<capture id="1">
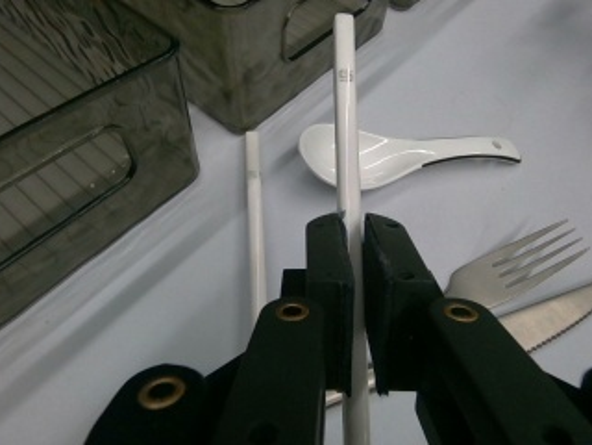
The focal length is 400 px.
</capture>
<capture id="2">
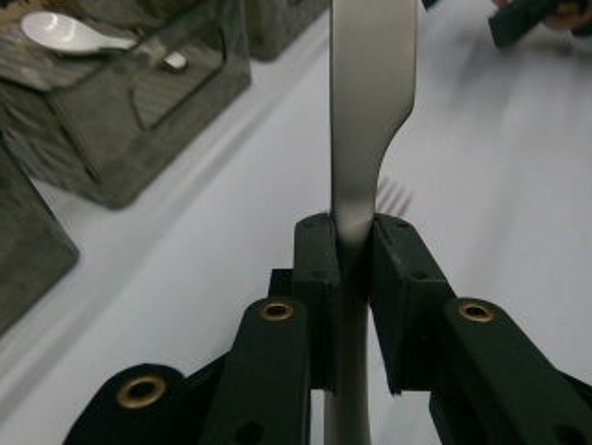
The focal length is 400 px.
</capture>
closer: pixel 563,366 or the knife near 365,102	knife near 365,102
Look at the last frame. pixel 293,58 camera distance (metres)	0.334
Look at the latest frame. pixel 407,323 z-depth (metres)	0.072
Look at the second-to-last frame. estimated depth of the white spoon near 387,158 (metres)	0.218
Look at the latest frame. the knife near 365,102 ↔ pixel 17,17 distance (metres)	0.417
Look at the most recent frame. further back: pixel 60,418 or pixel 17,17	pixel 17,17
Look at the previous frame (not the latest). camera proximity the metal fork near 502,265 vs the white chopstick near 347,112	white chopstick
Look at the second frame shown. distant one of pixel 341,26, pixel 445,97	pixel 445,97
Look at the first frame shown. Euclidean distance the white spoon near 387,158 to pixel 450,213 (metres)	0.045
